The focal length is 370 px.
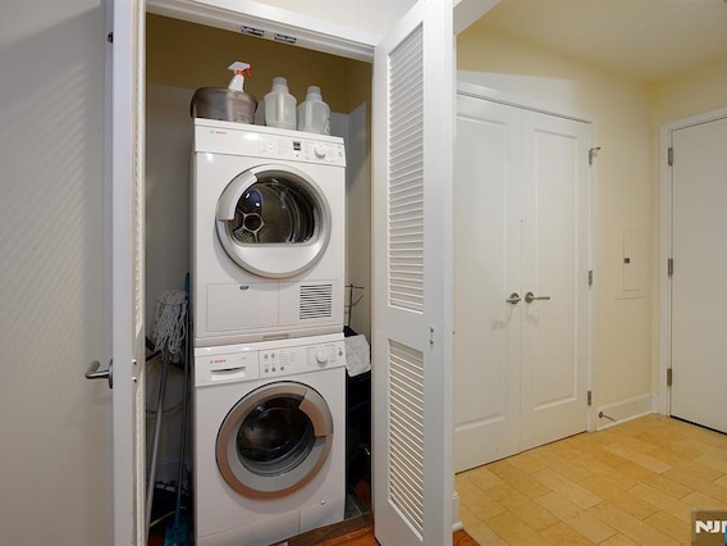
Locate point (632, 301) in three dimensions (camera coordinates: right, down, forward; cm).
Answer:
(201, 22, 277)

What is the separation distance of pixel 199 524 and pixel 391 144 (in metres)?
1.59

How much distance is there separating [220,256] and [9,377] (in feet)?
2.32

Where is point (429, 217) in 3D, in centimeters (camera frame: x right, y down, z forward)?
(21, -18, 117)

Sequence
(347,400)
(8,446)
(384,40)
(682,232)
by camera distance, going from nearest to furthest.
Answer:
(8,446), (384,40), (347,400), (682,232)

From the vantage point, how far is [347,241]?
2.33 metres

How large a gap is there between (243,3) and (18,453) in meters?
1.65

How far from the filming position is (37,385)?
3.74 ft

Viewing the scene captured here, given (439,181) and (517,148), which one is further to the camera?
(517,148)

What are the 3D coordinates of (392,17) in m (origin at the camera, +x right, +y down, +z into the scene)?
(0.13, -1.15, 1.67)

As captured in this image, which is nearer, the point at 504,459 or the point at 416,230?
the point at 416,230

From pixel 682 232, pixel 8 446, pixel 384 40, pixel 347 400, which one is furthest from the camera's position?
pixel 682 232

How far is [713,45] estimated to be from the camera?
2.33 m

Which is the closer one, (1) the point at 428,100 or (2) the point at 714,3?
(1) the point at 428,100

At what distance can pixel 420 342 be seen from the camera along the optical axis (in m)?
1.23

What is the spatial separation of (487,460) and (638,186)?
2274 millimetres

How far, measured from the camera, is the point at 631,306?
2.77 m

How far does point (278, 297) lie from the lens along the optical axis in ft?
5.04

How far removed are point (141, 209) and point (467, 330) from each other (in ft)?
5.43

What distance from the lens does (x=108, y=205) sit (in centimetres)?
119

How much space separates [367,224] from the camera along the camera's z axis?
6.62 feet

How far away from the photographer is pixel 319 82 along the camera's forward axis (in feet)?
7.44

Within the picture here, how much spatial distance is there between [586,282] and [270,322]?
2135 mm
